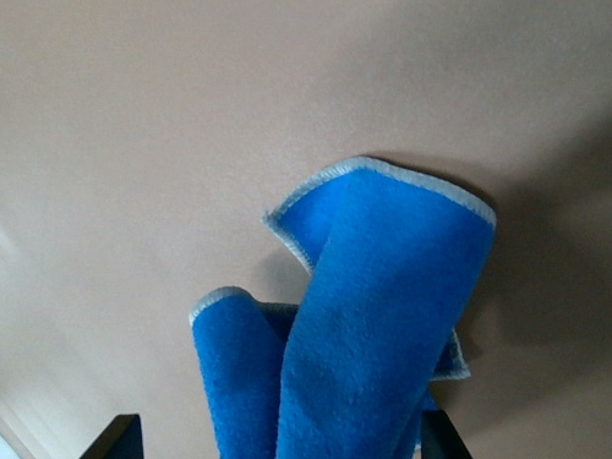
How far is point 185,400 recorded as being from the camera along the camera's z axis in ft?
1.350

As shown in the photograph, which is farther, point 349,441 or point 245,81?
point 245,81

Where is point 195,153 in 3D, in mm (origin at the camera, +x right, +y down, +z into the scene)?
(-58, -40, 253)

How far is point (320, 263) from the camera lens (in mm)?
183

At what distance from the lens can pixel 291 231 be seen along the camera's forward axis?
228mm

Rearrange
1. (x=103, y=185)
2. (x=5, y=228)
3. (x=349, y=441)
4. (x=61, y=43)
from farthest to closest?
(x=5, y=228), (x=103, y=185), (x=61, y=43), (x=349, y=441)

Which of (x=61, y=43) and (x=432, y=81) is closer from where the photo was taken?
(x=432, y=81)

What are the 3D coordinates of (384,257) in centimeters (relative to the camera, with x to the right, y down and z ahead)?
(2.8, 1.0, 16.7)

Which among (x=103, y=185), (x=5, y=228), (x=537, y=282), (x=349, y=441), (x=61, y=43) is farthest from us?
(x=5, y=228)

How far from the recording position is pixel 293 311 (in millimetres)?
220

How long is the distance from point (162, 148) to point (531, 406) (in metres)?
0.227

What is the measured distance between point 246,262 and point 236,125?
81 mm

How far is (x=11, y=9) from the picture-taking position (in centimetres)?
28.5

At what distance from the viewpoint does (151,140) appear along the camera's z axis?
0.268 meters

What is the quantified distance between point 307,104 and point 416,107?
0.157ft

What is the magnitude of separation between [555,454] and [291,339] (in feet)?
0.457

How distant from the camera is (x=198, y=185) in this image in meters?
0.263

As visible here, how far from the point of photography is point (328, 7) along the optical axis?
0.175 meters

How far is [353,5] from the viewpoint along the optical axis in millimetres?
169

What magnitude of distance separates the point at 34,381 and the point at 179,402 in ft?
1.279

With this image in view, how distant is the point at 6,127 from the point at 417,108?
326mm

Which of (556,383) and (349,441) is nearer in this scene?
(349,441)

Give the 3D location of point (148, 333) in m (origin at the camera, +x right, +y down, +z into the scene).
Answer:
(-0.130, 0.086, 0.390)
